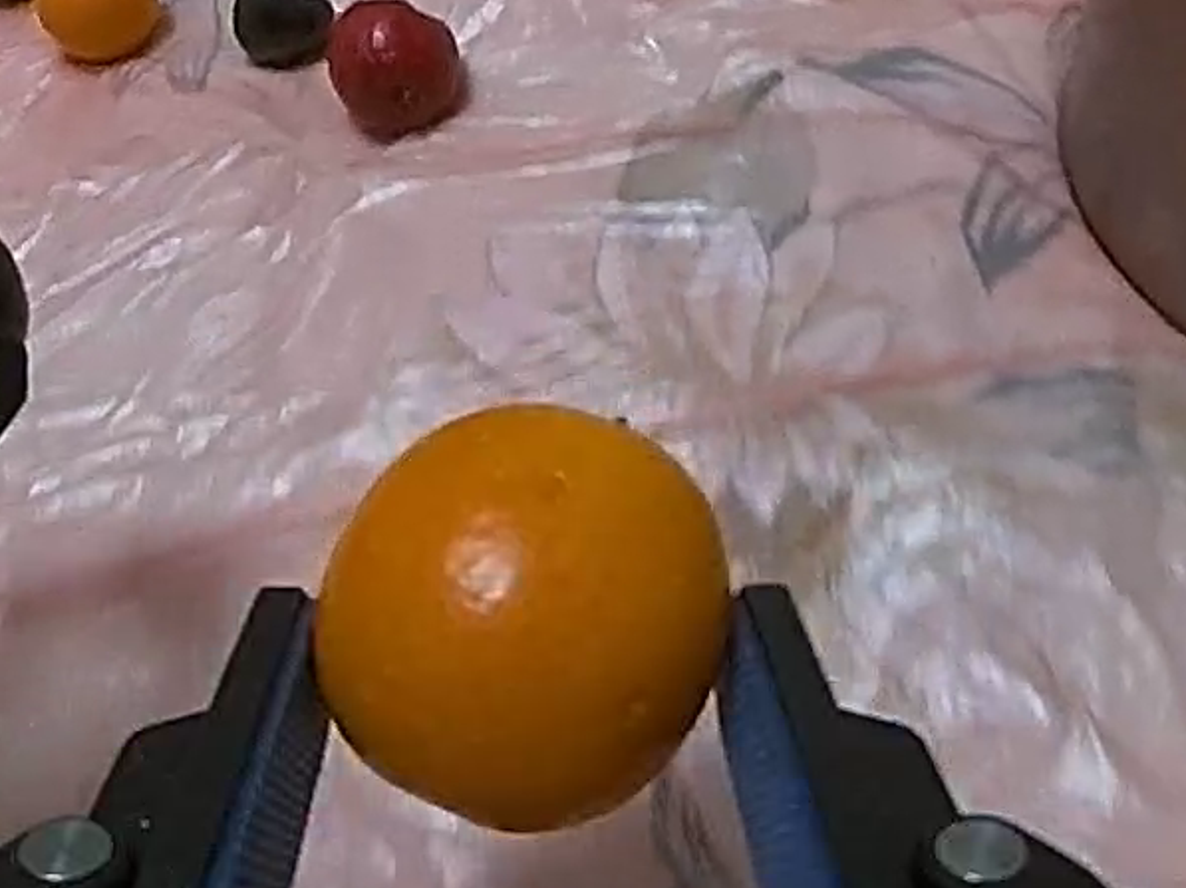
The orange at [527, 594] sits 4 in from the camera.
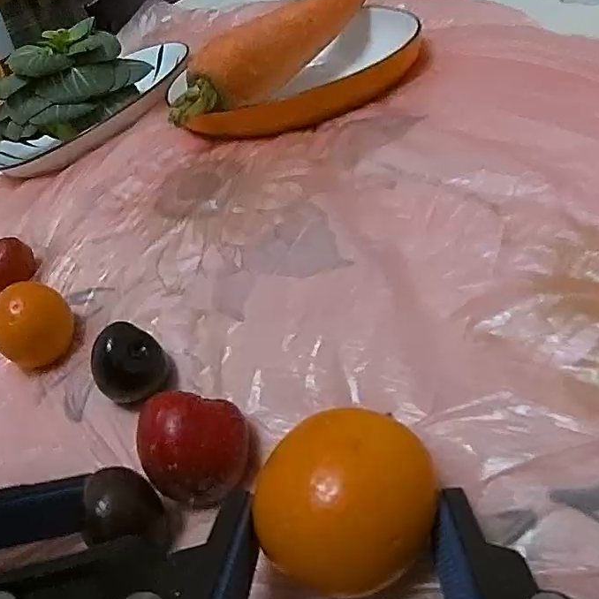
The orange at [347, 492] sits 4 in from the camera.
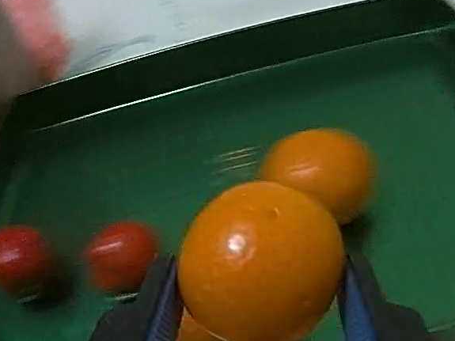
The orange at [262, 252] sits 4 in from the camera.
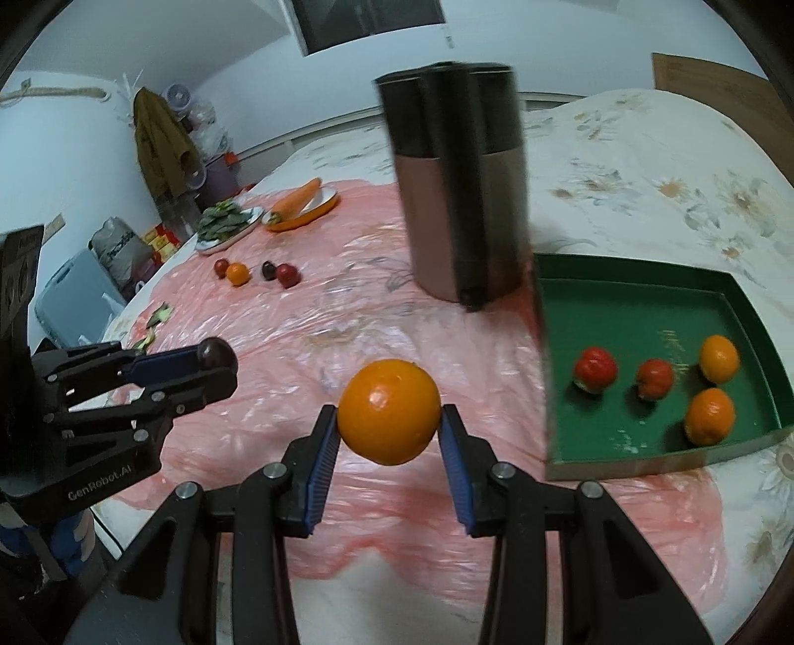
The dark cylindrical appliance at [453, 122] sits 6 in from the camera.
